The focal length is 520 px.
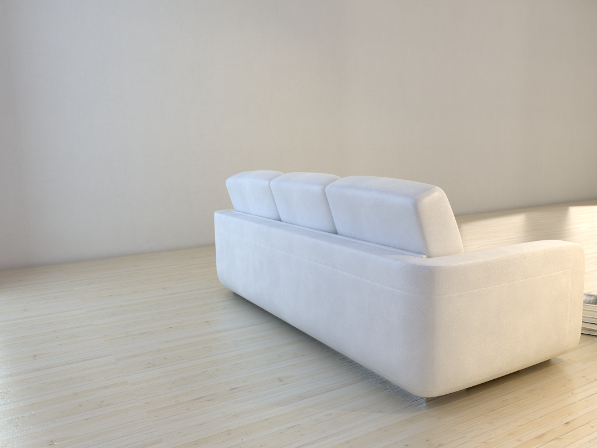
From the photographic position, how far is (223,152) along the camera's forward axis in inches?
213

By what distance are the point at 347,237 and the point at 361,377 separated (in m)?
0.62

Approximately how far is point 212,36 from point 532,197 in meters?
5.54

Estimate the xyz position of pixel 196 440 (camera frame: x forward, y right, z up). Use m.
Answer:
(1.79, -0.35, -0.75)

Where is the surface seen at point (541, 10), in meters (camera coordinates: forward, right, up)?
(7.66, 3.60, 3.16)

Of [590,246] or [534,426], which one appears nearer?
[534,426]

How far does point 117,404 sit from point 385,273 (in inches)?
46.5

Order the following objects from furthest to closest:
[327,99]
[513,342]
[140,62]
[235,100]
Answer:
[327,99] → [235,100] → [140,62] → [513,342]

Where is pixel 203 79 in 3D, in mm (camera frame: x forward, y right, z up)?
(5212, -955, 1460)

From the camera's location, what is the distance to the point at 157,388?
2182 mm

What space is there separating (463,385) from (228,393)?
3.06 feet

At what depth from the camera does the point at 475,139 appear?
7.27 metres

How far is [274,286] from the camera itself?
2.82 m

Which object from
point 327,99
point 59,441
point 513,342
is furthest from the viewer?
point 327,99

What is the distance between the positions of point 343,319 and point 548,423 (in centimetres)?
86

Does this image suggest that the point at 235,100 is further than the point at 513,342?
Yes

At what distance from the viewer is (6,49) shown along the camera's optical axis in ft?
14.2

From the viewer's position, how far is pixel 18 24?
171 inches

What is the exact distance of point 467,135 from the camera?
283 inches

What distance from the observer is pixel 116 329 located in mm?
2928

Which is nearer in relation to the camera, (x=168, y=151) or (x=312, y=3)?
(x=168, y=151)

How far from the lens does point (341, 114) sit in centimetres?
610

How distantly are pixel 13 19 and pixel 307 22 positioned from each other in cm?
290
